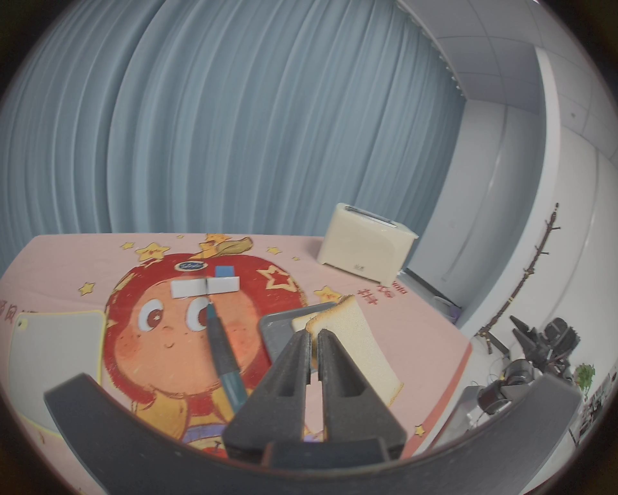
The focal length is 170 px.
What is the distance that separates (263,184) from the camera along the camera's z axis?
2.988ft

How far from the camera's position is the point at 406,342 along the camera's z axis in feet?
0.886

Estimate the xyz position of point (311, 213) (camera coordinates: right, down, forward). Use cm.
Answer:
(1.5, -24.2, 118.4)

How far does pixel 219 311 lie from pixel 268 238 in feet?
1.012

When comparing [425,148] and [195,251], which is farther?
[425,148]

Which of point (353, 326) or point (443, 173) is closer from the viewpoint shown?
point (353, 326)

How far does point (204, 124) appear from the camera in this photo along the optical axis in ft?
2.019

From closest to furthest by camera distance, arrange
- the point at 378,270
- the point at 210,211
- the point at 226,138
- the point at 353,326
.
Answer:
the point at 353,326 → the point at 378,270 → the point at 226,138 → the point at 210,211

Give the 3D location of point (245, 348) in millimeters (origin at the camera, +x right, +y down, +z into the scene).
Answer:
(-86, 137, 199)

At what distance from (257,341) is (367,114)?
139.0 cm

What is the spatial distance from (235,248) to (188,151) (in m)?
0.652

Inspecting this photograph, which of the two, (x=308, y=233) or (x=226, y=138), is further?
(x=308, y=233)

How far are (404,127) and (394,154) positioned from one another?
270mm

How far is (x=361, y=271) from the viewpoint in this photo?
1.425ft

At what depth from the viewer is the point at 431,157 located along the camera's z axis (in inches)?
56.71

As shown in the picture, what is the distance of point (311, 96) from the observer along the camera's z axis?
75.2cm

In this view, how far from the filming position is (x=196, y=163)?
69.2cm

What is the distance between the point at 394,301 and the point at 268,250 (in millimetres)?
359

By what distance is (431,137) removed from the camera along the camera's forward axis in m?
1.303

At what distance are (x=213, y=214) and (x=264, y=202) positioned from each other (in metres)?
0.304

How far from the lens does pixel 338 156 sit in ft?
3.429

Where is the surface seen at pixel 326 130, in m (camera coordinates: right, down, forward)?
(0.112, -0.734, 0.917)

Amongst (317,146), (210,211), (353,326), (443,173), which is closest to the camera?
(353,326)
